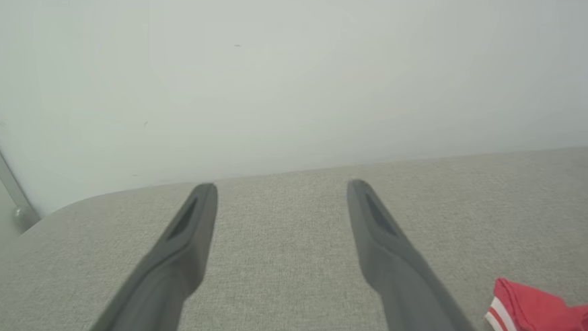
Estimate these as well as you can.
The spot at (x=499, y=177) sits 0.374 m from the camera.
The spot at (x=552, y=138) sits 0.609 m from the camera.
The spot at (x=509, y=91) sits 0.576 m from the camera.
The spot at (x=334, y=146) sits 0.642 m from the camera.
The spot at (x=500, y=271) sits 0.248 m from the camera.
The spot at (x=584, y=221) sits 0.285 m from the camera.
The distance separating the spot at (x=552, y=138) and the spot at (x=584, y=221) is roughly 0.411 m.
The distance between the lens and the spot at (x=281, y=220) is 0.352 m.
